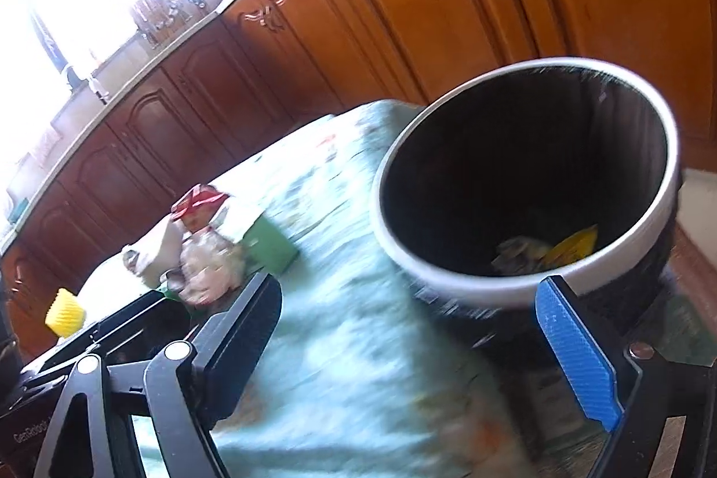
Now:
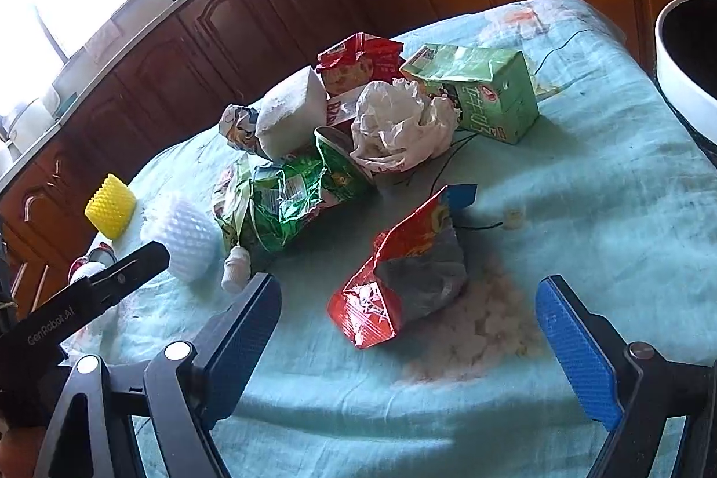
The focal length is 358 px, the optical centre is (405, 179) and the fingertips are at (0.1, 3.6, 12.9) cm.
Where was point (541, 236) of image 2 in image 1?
[275, 348]
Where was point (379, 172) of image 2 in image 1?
[196, 305]
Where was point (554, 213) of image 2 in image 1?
[285, 331]
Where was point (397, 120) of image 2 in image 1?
[202, 268]
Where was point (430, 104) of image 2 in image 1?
[219, 255]
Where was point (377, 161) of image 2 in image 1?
[194, 297]
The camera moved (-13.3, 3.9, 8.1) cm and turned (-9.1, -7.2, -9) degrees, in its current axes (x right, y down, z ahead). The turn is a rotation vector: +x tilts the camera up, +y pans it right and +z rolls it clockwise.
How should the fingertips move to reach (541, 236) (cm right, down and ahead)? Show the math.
Match in image 1: (275, 348)
Lens distortion: too large to triangulate
Depth by eye ~ 14.7 cm
Right of the camera ~ 5.9 cm
Down from the camera ~ 2.5 cm
Offset = (right, down, depth) - fingertips = (5.9, 2.5, 14.7) - (0.1, 3.6, 12.9) = (5.8, -1.1, 1.8) cm
Would the fingertips close on that exact spot? no
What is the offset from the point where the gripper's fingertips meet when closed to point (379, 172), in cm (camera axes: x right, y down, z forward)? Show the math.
Match in image 1: (196, 305)
Lens distortion: too large to triangulate
Depth by eye ~ 19.6 cm
Right of the camera = (x - centre x) * depth / focal length = (379 - 405) * 19.6 / 358 = -1.4 cm
Down from the camera = (y - centre y) * depth / focal length = (172 - 179) * 19.6 / 358 = -0.4 cm
Offset = (right, down, depth) - fingertips = (-1.4, -0.4, 19.6) - (0.1, 3.6, 12.9) = (-1.5, -4.0, 6.7) cm
Would the fingertips close on that exact spot? no
